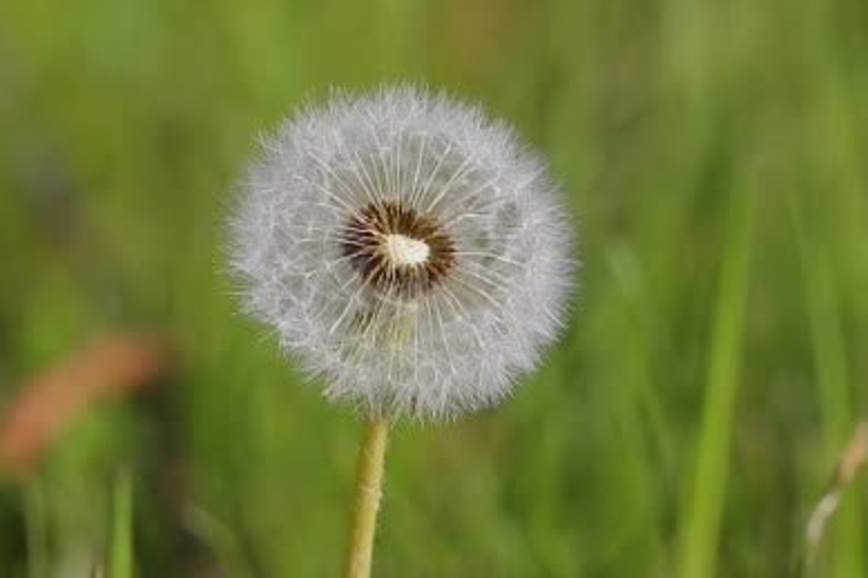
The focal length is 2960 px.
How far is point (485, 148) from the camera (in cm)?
40.0
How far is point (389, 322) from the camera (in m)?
0.39
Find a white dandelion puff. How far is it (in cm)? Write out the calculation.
Pixel: (404, 253)
Opposite edges: (262, 150), (538, 351)
Span in pixels = √((538 - 262)² + (351 - 150)²) = 341 px
Actual span ≈ 4.5 cm
Distance from the camera = focal length · actual span / span in pixels = 2960 · 4.5 / 341 = 39.1 cm
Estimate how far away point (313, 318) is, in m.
0.39
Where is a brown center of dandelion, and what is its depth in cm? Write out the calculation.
Pixel: (398, 248)
Opposite edges: (344, 228), (449, 268)
Span in pixels = √((449 - 344)² + (268 - 228)²) = 112 px
Actual span ≈ 1.5 cm
Distance from the camera = focal length · actual span / span in pixels = 2960 · 1.5 / 112 = 39.6 cm
